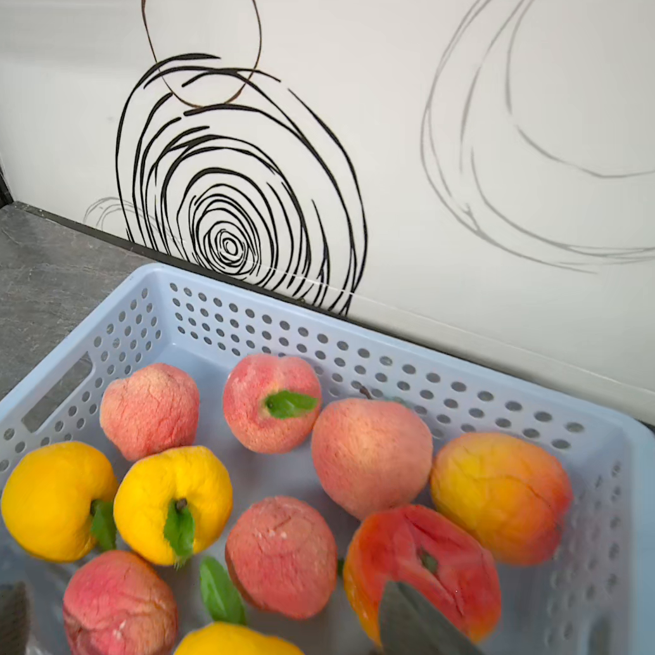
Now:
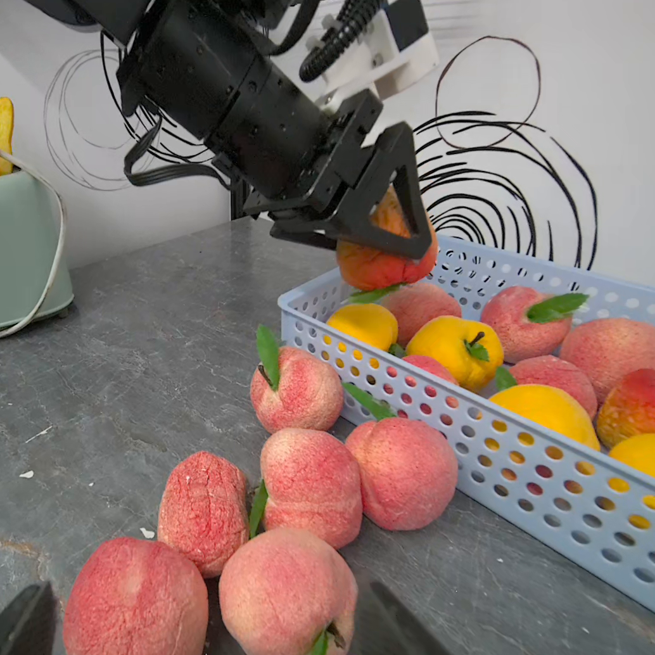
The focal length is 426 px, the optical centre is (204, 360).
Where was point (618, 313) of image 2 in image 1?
[371, 374]
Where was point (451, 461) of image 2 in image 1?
out of view
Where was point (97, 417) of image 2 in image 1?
out of view
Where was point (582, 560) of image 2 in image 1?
out of view
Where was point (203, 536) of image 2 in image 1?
out of view
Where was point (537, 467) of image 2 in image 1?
out of view
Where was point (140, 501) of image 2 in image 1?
out of view
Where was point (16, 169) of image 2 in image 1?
out of view
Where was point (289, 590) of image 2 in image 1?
out of view
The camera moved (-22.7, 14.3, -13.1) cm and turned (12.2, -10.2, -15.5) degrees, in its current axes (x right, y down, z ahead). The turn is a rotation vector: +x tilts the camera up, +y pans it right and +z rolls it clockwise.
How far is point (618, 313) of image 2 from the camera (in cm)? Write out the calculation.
Same point in image 1: (371, 374)
Lens distortion: small
Without the rotation = (371, 374) rotated by (-12.2, 10.2, 15.5) degrees = (451, 534)
Parallax in y = 534 - 313 = 221 px
Pixels from centre = 534 - 360 = 174 px
Depth = (focal length · move down - pixels from centre · move ahead) / parallax = (426 · 14.3 - 174 · (-13.1)) / 221 = (6091.8 - (-2279.4)) / 221 = 8371.2 / 221 = 37.9 cm
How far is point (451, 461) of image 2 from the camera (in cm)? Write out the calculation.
Same point in image 1: out of view, so can't triangulate
Depth by eye ≈ 26.7 cm
